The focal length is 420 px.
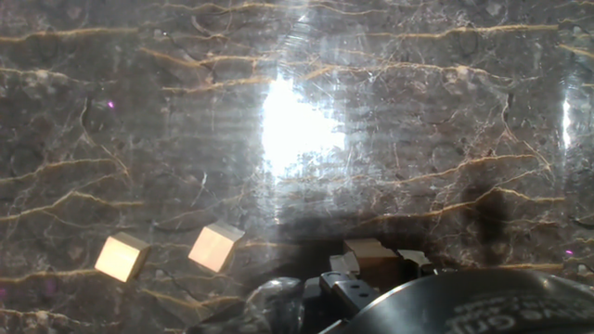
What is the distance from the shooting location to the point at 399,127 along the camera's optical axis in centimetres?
25.9

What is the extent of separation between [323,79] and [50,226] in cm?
18.9

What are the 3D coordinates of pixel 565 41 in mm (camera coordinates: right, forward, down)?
(162, 260, -79)

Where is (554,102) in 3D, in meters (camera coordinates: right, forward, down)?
(0.155, 0.260, -0.041)

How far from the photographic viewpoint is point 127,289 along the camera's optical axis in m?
0.256

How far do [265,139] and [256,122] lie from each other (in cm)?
1.2

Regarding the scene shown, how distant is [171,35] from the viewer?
0.849 feet

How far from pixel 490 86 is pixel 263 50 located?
0.464 feet

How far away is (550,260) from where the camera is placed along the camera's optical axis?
25.8cm

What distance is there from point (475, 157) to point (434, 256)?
0.216 feet

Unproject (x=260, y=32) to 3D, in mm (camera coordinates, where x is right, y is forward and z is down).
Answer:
(-26, 259, -85)

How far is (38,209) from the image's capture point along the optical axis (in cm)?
25.7

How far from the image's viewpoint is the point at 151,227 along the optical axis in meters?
0.257

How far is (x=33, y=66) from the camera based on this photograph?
25.8 centimetres

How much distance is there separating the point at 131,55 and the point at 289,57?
97 millimetres

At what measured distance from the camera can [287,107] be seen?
0.848 ft

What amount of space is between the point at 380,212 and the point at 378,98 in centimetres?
7.0

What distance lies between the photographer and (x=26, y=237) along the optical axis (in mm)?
256
